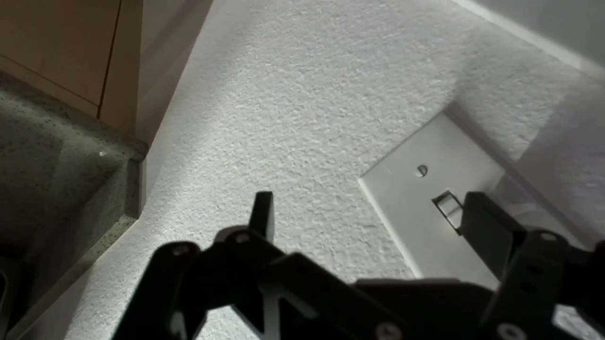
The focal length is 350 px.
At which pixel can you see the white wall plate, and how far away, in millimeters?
(411, 205), 193 millimeters

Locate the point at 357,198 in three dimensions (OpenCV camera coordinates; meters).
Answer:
(0.034, 0.017, 0.223)

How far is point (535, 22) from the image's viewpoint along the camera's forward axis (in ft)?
0.640

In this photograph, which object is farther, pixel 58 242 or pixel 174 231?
pixel 58 242

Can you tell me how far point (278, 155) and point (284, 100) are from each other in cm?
6.2

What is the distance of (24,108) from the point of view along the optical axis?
1.273 ft

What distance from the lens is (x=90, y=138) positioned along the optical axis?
43.4cm

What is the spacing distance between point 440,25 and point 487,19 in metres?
0.031

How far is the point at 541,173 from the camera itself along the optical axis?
0.536ft

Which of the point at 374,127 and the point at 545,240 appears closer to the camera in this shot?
the point at 545,240

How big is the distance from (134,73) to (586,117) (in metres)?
0.733

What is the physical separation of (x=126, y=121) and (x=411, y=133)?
49.3 cm

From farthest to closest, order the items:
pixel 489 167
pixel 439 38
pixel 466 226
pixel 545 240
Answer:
pixel 439 38
pixel 489 167
pixel 466 226
pixel 545 240

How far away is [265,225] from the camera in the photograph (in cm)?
12.7

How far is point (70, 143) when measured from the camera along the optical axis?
0.430 m

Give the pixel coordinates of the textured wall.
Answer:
[307,142]

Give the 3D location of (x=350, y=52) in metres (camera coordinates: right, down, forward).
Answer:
(0.039, -0.101, 0.296)

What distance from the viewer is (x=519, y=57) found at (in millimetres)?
197

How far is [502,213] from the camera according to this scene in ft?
0.446
